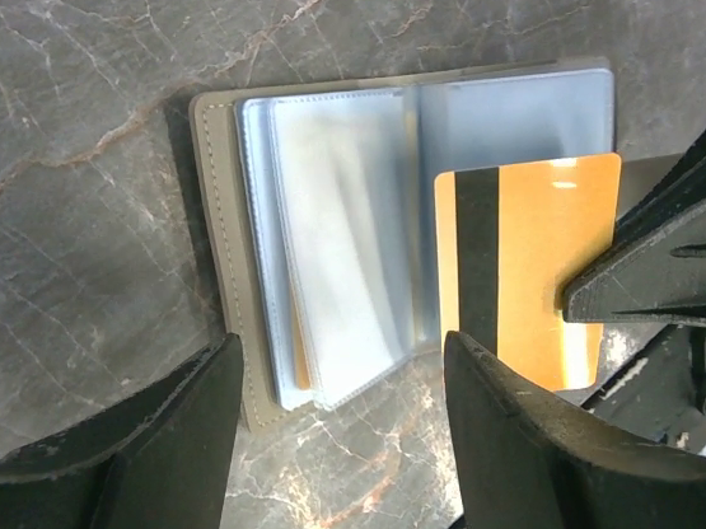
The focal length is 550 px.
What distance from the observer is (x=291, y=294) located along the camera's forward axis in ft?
0.54

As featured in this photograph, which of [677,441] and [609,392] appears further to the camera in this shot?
[677,441]

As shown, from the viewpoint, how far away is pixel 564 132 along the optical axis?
0.579 feet

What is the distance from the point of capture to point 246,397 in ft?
0.57

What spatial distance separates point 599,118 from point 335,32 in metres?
0.09

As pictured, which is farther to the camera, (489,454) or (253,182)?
(253,182)

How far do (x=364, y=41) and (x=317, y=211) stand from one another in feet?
0.20

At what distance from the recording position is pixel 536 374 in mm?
185

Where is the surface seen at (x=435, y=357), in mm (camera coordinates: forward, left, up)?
(224, -34, -38)

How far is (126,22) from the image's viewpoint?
141 mm

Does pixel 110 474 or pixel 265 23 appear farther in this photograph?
pixel 265 23

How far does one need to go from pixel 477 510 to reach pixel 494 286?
0.08m

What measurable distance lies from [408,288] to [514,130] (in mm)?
64

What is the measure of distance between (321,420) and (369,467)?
3.4 centimetres

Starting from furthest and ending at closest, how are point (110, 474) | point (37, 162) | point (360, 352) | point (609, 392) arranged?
point (609, 392)
point (360, 352)
point (37, 162)
point (110, 474)

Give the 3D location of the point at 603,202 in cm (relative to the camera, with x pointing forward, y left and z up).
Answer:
(16.3, -7.4, 1.8)

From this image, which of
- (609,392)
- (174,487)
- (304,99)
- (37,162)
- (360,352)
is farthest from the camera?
(609,392)

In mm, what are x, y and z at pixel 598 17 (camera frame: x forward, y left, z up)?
(251, -111, 112)

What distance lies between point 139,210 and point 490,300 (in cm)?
10.7

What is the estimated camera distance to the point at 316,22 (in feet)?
0.56

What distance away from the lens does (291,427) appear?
0.620 feet

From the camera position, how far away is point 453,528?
249 mm

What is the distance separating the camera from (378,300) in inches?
7.38
